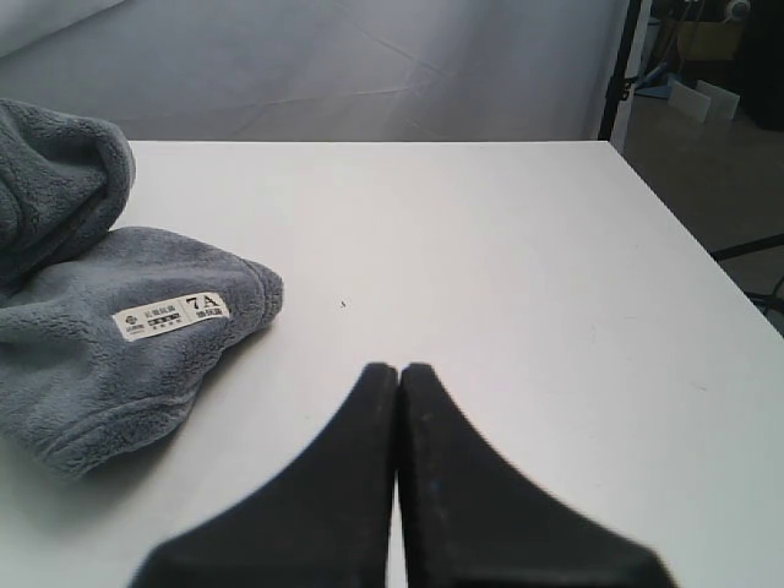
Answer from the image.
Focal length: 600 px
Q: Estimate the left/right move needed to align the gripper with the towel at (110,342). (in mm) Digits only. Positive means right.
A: -135
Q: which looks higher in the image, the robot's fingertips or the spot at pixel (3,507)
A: the robot's fingertips
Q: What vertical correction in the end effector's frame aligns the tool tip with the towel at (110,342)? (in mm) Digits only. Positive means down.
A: 62
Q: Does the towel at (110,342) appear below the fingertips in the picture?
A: no
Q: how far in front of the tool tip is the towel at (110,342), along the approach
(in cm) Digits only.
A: 16.4
